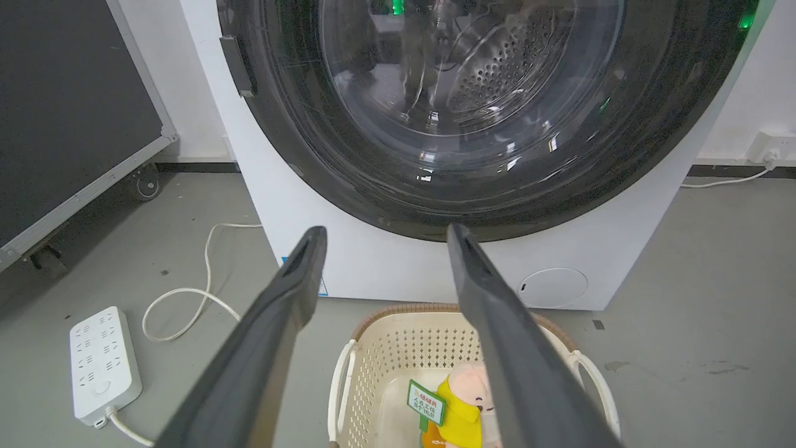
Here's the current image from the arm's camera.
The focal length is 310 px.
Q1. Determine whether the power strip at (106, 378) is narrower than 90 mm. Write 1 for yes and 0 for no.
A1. 0

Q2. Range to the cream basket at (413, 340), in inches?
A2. 18.5

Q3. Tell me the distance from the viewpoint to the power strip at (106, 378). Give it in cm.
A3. 50.5

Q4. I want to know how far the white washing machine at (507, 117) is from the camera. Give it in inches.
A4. 15.4

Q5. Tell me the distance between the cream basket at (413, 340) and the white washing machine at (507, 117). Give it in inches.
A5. 13.7

